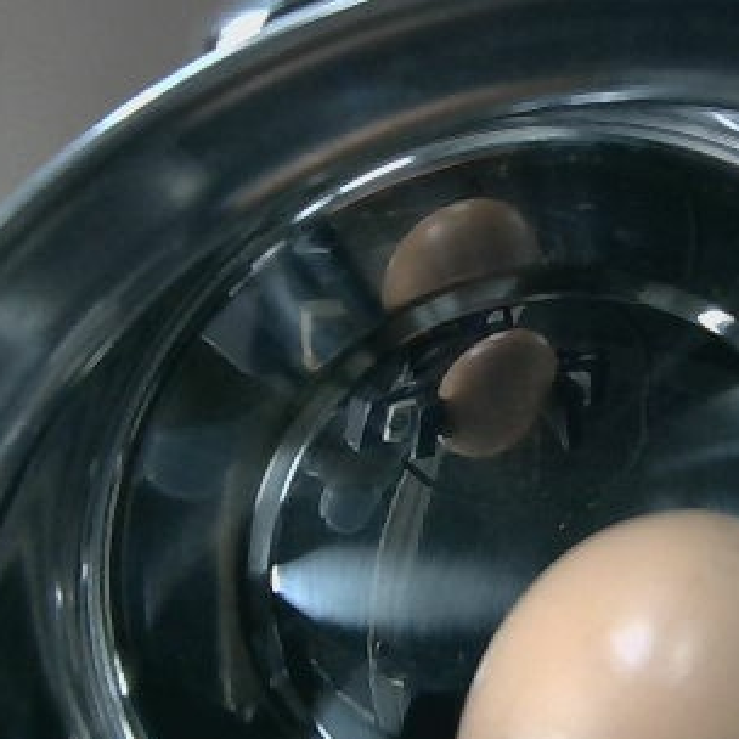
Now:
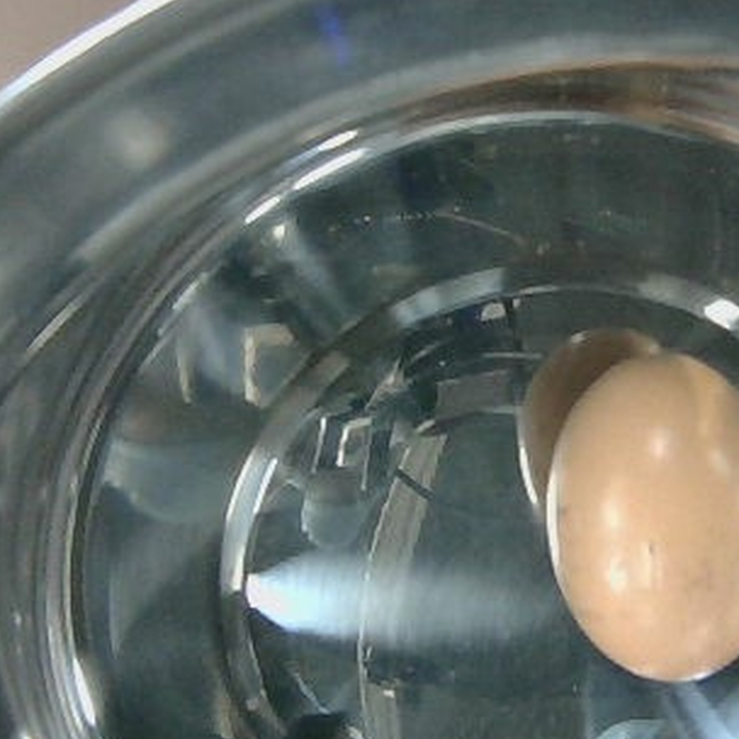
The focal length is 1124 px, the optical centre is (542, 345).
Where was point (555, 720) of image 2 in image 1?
hidden
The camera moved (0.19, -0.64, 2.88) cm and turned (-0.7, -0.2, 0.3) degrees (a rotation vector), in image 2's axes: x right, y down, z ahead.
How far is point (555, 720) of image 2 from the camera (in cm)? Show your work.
Match in image 1: hidden, so can't triangulate
Depth ≈ 24.6 cm
